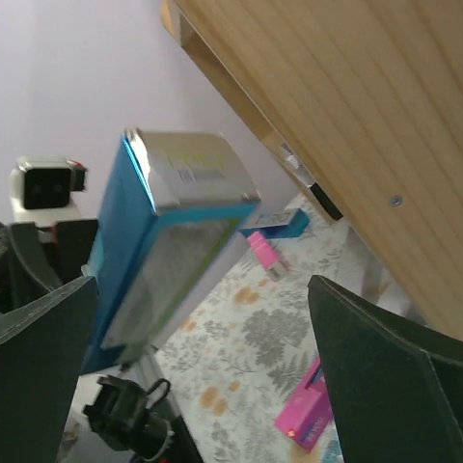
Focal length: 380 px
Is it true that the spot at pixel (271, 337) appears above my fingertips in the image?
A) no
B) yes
A
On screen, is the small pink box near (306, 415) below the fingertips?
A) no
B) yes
B
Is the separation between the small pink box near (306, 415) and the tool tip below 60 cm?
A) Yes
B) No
A
